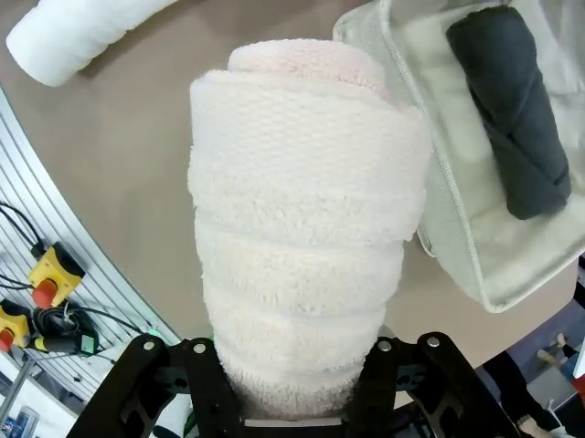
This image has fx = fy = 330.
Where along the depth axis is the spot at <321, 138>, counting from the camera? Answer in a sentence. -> The spot at <321, 138> sits about 68 mm away.
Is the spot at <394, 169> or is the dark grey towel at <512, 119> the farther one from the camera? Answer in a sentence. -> The dark grey towel at <512, 119> lies farther out.
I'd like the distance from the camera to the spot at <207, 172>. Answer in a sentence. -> It's 81 mm away.
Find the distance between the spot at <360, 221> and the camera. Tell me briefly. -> Roughly 75 mm from the viewpoint.
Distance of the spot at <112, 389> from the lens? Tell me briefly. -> About 79 mm from the camera.
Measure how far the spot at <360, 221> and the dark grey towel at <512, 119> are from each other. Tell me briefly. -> Straight line: 255 mm.
